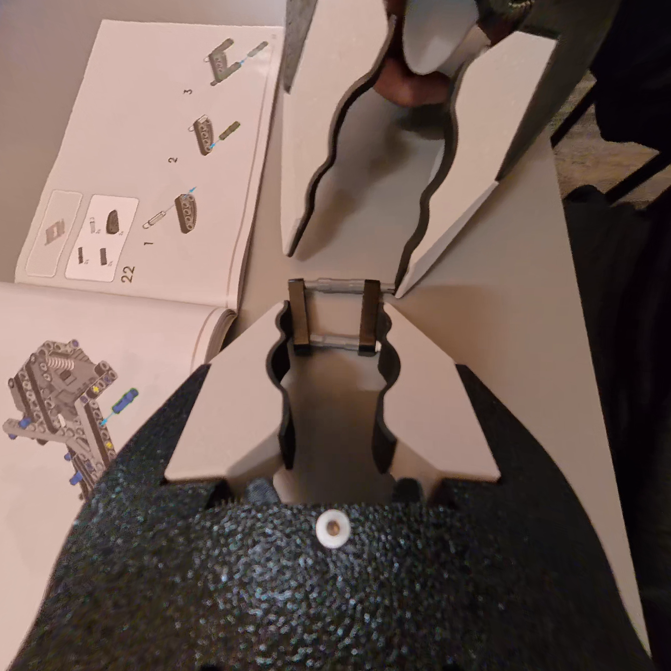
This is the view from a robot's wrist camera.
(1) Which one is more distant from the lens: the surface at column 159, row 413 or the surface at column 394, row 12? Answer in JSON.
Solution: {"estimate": "surface at column 394, row 12"}
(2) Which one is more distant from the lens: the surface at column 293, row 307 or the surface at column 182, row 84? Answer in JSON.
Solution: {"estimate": "surface at column 182, row 84"}
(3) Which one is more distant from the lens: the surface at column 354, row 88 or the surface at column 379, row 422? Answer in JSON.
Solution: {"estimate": "surface at column 354, row 88"}
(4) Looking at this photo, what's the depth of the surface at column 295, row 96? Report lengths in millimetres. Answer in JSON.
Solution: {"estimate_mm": 105}
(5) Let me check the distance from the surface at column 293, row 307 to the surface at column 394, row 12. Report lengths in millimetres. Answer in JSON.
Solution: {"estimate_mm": 126}
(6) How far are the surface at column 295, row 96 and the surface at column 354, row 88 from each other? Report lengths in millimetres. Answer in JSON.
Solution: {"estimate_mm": 22}
